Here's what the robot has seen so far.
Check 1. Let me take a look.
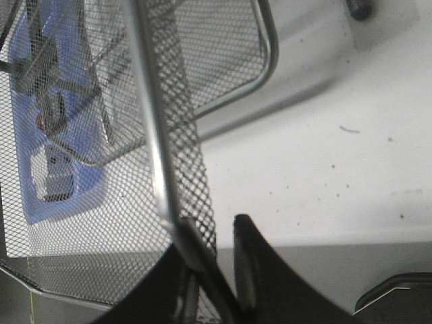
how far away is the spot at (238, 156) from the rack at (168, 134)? 14.5 cm
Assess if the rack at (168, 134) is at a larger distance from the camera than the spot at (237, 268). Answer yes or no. No
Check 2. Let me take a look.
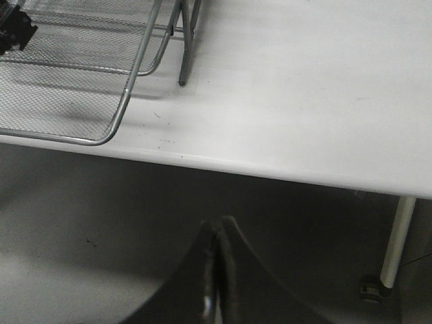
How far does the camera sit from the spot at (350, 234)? 105.8 cm
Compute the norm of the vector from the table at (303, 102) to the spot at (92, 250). 92.1 cm
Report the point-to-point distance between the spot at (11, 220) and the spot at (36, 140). 91.0 cm
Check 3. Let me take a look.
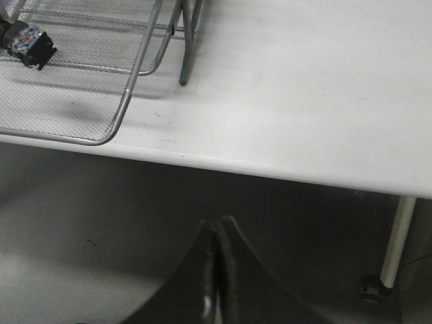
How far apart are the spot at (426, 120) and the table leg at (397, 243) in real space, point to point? 48.9 cm
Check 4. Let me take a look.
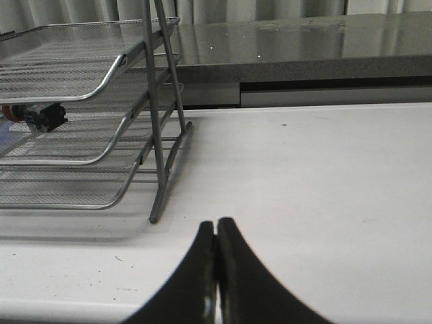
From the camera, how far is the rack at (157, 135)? 41.6 cm
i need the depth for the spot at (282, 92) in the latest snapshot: 67.1 cm
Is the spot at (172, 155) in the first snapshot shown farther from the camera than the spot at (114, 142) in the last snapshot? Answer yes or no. No
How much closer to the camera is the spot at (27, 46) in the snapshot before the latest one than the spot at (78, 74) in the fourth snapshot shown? 5.7 cm
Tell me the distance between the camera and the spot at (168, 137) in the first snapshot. 8.1 cm
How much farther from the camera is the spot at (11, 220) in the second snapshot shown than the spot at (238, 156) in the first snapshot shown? 93.7 cm
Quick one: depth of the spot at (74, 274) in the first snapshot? 24.5 cm
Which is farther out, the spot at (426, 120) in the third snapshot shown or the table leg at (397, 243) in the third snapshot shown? The table leg at (397, 243) in the third snapshot shown
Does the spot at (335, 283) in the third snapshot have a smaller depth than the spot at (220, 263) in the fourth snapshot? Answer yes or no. No
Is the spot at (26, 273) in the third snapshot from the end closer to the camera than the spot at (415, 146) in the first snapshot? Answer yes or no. No
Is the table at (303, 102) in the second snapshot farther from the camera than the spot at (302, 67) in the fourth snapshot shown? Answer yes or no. No
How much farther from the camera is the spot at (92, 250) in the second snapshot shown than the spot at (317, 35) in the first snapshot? 92.2 cm
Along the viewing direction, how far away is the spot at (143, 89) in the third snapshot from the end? 46.2 cm
